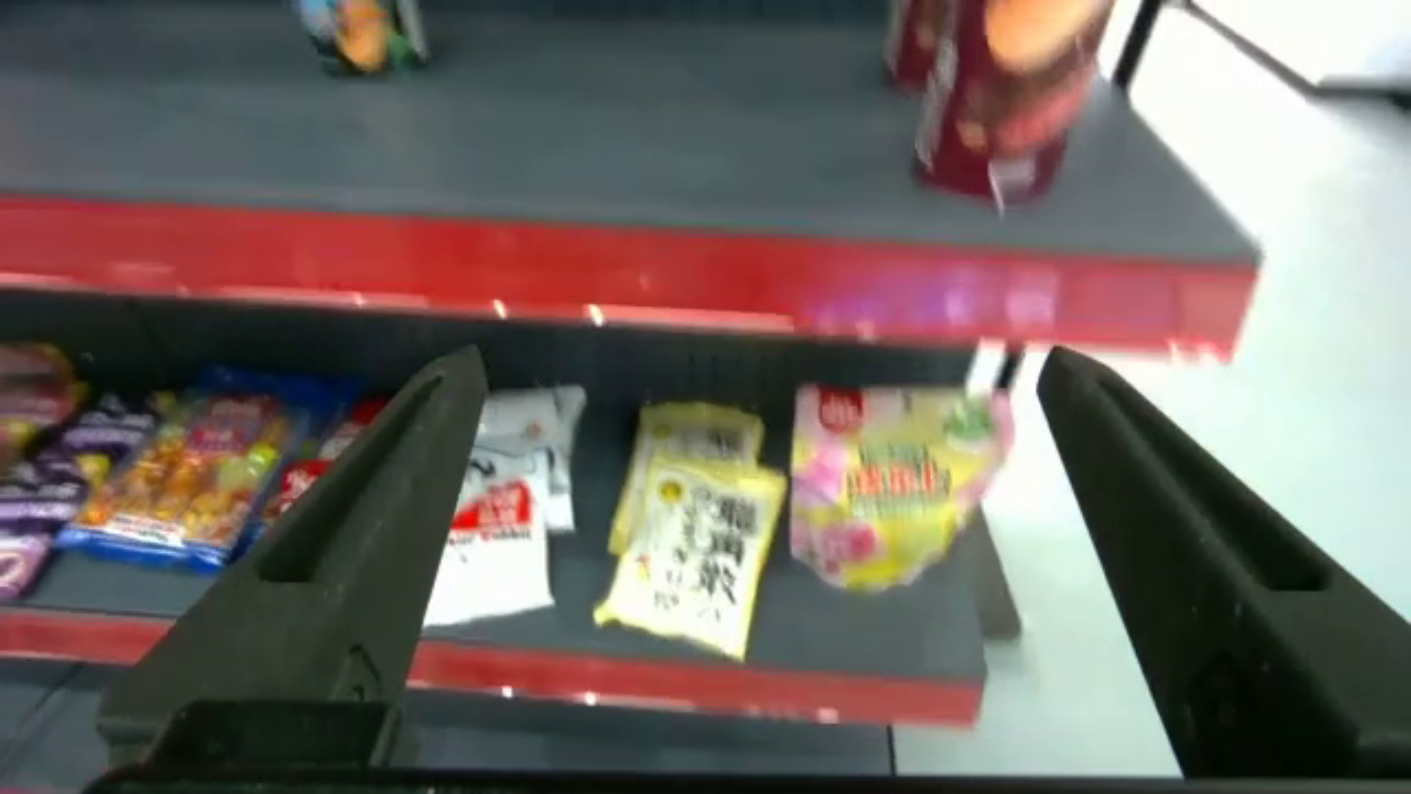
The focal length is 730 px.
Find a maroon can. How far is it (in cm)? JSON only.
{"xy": [1017, 56], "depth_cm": 28.7}
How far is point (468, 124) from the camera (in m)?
0.39
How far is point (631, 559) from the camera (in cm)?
66.0
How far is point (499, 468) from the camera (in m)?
0.70
